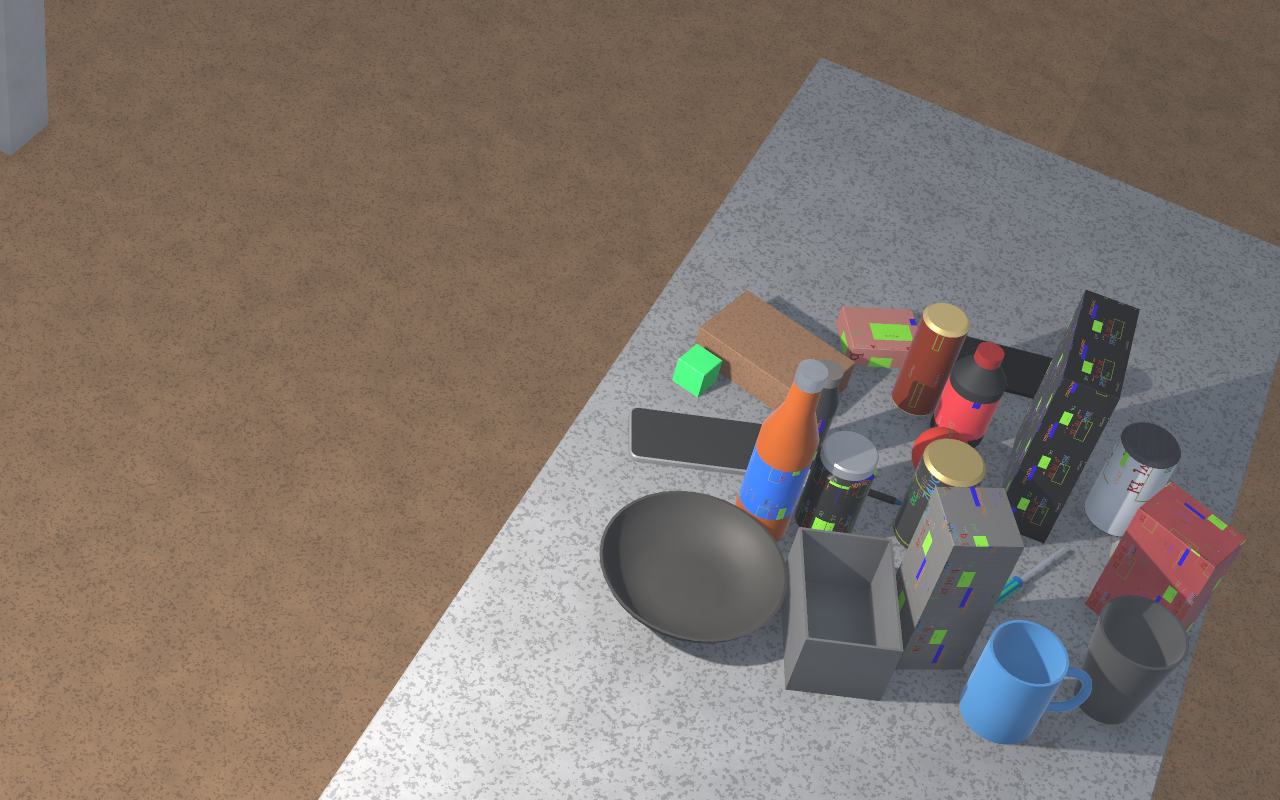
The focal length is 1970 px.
[INFO] the bottle at column 784, row 452 vs the point at column 1270, row 725 closest: the bottle at column 784, row 452
[INFO] the box at column 764, row 348 vs the point at column 495, row 210 closest: the box at column 764, row 348
[INFO] the point at column 67, row 294 vs the point at column 744, row 593 closest: the point at column 744, row 593
[INFO] the cup at column 1139, row 642 distance from lens: 6 feet
[INFO] camera-to-point at column 815, row 577 distance: 7 feet
[INFO] range to the point at column 1135, row 725: 7 feet
